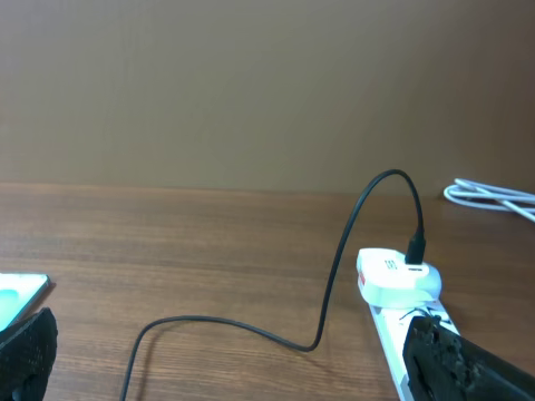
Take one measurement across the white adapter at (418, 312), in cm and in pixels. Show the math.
Real span ≈ 6.6 cm
Opposite edges: (377, 328), (442, 304)
Span in the image = √((442 − 377)² + (328 − 304)²) = 69 px
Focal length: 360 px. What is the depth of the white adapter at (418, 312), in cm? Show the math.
Depth = focal length × real span ÷ span in the image = 360 × 6.6 ÷ 69 = 34.4 cm
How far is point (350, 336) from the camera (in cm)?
34.0
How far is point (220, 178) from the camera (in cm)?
64.6
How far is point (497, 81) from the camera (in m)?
0.546
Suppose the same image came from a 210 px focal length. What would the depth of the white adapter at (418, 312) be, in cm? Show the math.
Depth = focal length × real span ÷ span in the image = 210 × 6.6 ÷ 69 = 20.1 cm
